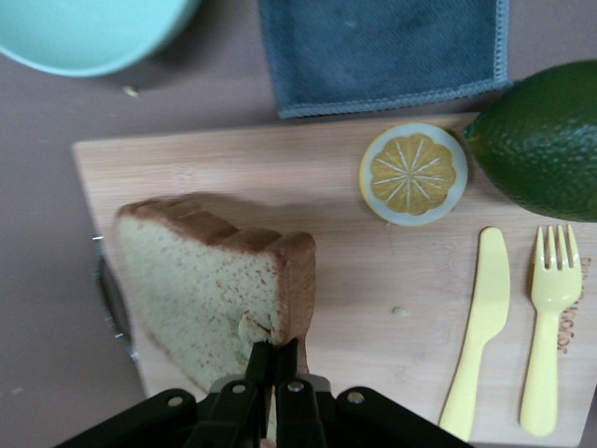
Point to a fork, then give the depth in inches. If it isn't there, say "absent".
548,327, 8.8in
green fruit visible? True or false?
True.
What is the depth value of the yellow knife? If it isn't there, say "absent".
9.1in.
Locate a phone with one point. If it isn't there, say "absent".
absent
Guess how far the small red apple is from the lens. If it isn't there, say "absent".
absent
